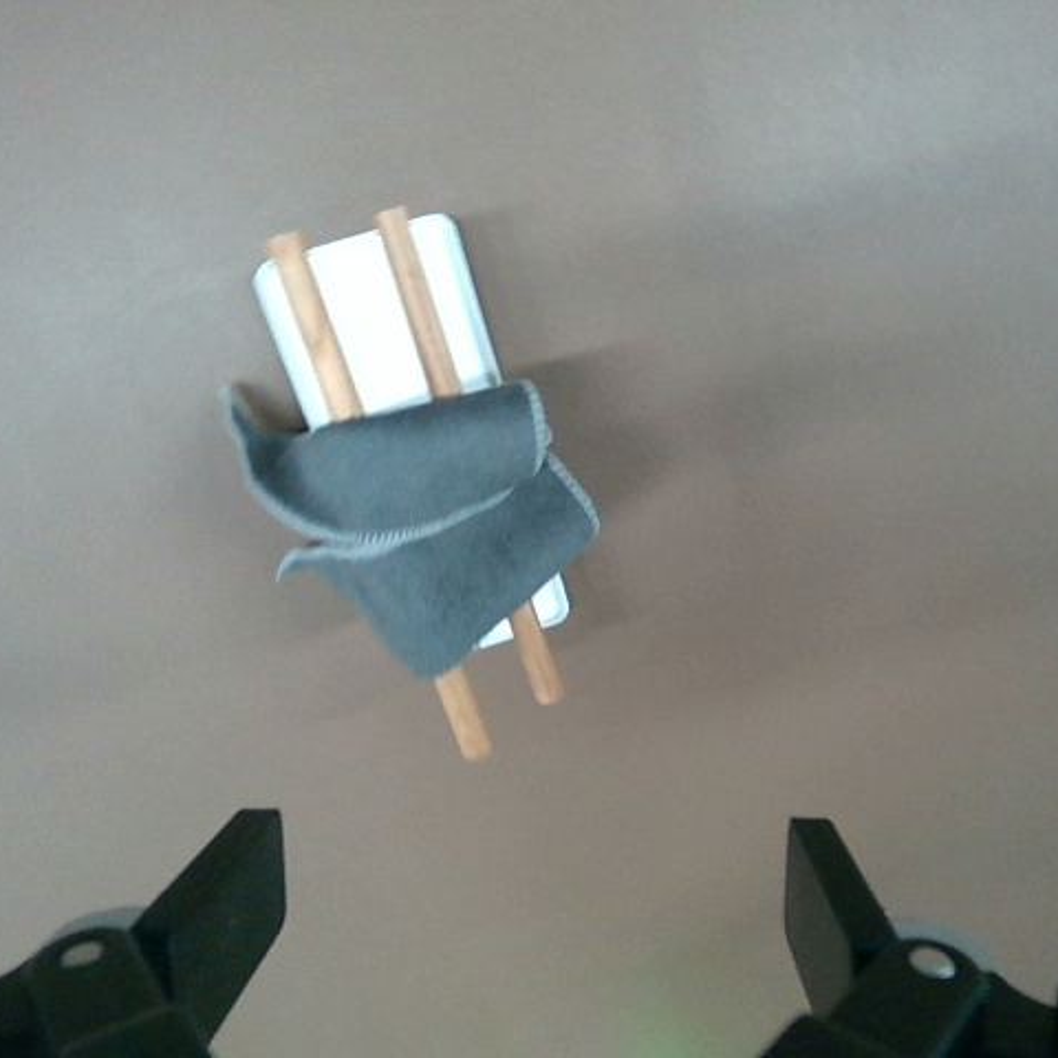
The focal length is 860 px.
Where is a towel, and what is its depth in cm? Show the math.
Pixel: (439, 508)
Edges: (410, 408), (417, 673)
Apparent span = √((417 - 410)² + (673 - 408)²) = 265 px
Real span ≈ 11.7 cm
Distance = focal length · real span / apparent span = 860 · 11.7 / 265 = 38.0 cm
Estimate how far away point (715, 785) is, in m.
0.577
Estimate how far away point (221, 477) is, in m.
0.470
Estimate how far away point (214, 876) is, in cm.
12.5
